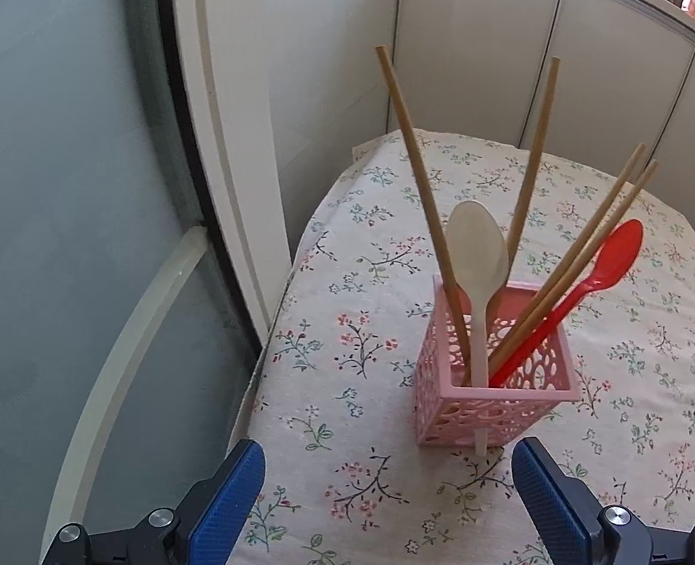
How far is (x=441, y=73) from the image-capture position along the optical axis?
34.77 inches

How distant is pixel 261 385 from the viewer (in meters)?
0.26

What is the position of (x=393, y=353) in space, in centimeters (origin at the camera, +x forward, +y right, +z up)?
(28.5, 3.7, -5.6)

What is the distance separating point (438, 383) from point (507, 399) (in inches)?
1.40

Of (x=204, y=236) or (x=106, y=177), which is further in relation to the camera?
(x=204, y=236)

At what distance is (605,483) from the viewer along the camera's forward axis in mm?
200

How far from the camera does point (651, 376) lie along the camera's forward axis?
260mm

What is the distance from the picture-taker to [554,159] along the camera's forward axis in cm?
52.4

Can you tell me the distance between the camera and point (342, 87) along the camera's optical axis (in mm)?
658

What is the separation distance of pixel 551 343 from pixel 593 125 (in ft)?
3.20

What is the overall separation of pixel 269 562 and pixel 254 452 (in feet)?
0.49

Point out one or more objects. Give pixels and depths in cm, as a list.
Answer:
- pink basket (491,397): 15.6 cm
- floral tablecloth (376,497): 21.0 cm
- red spoon (618,255): 15.6 cm

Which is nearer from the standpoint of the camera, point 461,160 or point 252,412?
point 252,412

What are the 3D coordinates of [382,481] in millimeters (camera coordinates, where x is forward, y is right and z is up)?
(217, 22, -134)

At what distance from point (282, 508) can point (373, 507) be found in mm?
62

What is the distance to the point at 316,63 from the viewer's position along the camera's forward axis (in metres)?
0.52

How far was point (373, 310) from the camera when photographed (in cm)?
31.4

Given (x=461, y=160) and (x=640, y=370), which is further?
(x=461, y=160)
